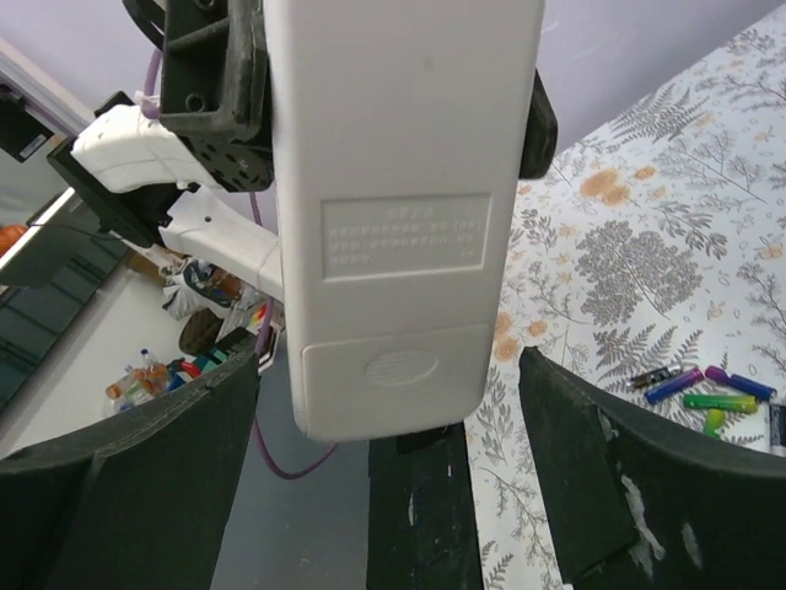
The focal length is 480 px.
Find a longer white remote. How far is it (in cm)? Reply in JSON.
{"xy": [402, 95], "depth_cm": 9.1}
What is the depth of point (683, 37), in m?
0.61
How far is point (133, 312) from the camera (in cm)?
256.4
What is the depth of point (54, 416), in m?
2.06
